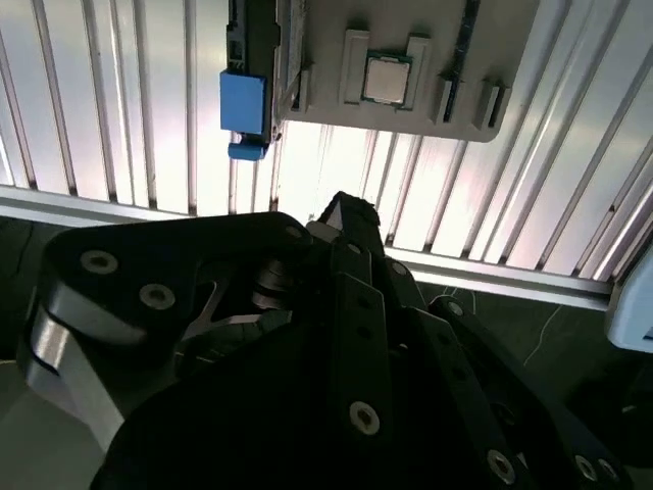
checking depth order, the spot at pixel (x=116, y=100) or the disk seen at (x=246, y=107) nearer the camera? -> disk seen at (x=246, y=107)
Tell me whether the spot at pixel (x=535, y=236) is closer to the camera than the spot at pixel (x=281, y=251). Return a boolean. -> false
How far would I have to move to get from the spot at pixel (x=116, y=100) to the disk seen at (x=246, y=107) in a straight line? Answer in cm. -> 23
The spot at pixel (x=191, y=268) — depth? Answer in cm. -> 8
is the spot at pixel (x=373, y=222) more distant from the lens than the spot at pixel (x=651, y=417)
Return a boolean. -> false
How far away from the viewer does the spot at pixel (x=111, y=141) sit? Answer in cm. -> 37
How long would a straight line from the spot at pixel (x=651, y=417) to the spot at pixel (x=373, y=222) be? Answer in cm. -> 209
